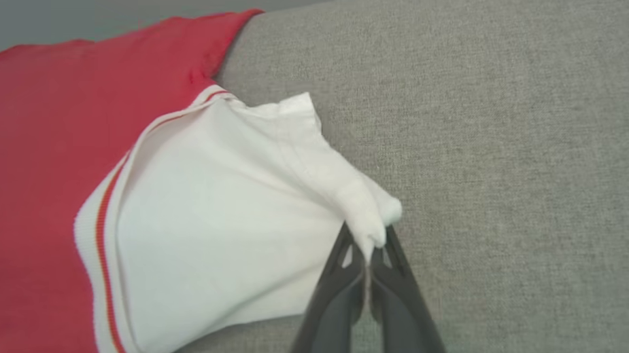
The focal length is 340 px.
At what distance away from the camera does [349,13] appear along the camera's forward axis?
22.2cm

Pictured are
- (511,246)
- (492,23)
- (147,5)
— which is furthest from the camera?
(147,5)

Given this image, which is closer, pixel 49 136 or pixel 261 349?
pixel 261 349

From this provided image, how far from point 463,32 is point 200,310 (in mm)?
197

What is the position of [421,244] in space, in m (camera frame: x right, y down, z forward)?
(0.046, 0.029, 0.139)

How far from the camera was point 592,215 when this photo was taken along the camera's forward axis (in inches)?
4.98

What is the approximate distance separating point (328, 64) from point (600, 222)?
160mm

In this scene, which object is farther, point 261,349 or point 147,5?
point 147,5

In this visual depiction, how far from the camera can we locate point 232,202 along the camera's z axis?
137mm

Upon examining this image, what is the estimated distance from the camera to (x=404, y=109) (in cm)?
17.2

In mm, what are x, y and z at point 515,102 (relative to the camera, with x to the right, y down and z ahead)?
(101, -38, 159)

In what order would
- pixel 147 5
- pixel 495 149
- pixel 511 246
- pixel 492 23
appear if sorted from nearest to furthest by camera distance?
1. pixel 511 246
2. pixel 495 149
3. pixel 492 23
4. pixel 147 5

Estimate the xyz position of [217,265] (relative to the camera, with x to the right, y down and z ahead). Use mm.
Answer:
(-37, 34, 132)

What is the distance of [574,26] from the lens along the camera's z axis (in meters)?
0.172

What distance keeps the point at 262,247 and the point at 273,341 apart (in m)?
0.041

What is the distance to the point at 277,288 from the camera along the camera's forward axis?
0.131m

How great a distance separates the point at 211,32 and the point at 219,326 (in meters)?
0.183

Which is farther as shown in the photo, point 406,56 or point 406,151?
point 406,56

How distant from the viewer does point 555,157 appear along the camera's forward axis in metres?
0.141

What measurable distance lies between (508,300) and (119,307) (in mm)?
155

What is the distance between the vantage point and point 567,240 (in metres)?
0.125

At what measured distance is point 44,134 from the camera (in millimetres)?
209

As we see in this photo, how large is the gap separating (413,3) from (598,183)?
152 millimetres
